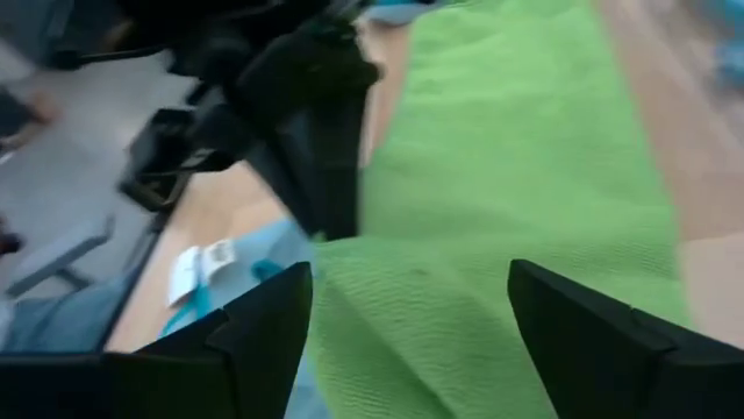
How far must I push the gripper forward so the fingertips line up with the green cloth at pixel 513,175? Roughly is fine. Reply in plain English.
I'd say 12 cm.

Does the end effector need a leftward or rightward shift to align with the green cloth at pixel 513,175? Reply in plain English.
Looks like right.

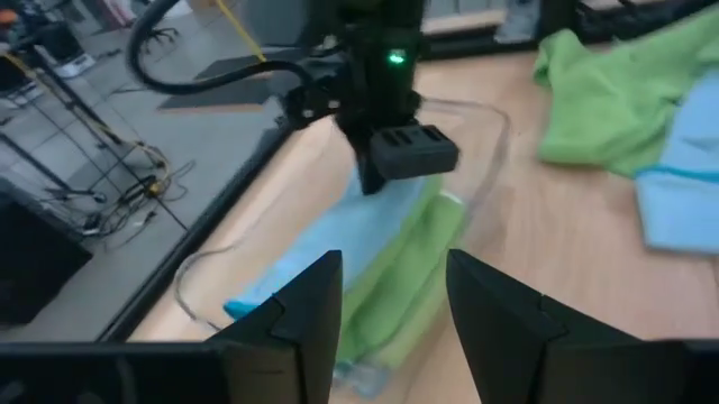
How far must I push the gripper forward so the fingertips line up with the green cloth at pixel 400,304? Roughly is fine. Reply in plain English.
I'd say 13 cm.

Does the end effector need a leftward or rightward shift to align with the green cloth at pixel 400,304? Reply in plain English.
Looks like right.

